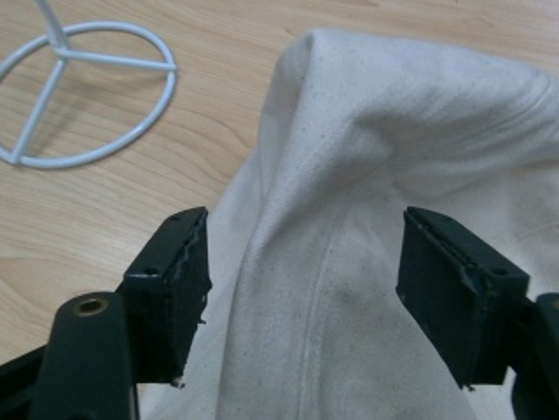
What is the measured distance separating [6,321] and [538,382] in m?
0.218

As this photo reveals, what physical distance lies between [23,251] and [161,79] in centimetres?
13.8

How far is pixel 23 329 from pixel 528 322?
0.208m

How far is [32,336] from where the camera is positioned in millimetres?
180

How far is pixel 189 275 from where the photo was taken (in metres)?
0.081

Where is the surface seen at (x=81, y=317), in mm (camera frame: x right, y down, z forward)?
(-33, 18, 63)

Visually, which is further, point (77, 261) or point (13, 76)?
point (13, 76)

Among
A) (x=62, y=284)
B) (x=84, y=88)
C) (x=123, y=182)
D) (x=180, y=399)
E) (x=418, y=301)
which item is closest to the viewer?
(x=418, y=301)

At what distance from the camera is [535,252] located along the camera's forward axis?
0.164m

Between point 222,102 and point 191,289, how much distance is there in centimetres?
18.6

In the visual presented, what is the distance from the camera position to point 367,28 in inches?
10.87

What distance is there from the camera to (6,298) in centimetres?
19.0

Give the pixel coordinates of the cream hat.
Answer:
(442,175)

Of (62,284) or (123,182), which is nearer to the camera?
(62,284)

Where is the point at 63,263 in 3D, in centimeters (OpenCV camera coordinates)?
(-11.4, 2.8, 19.7)

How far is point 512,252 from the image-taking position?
169 millimetres

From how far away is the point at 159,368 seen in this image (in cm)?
7.2

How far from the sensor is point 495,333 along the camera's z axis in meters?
0.070
